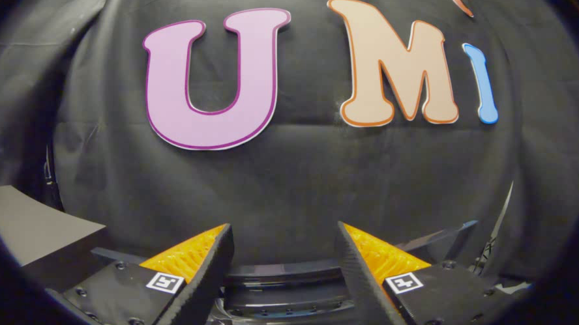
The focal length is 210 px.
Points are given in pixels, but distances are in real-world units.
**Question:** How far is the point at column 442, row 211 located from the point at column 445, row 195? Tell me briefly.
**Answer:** About 4.7 cm, straight-line.

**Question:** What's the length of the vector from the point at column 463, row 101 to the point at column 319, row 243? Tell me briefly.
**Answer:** It comes to 51.9 cm.

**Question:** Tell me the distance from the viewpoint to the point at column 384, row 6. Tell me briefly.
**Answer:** The point at column 384, row 6 sits about 33.6 cm away.

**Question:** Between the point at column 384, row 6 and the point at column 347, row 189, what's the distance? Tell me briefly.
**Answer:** Close to 49.8 cm.

